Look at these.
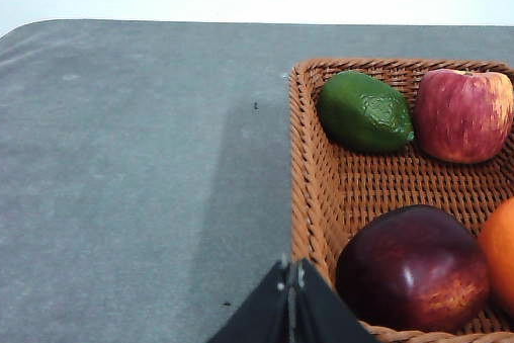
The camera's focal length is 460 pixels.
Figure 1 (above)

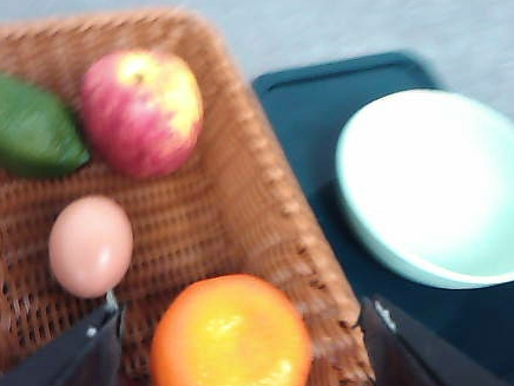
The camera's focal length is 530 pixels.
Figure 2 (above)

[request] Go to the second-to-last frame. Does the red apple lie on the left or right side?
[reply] right
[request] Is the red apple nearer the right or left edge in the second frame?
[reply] left
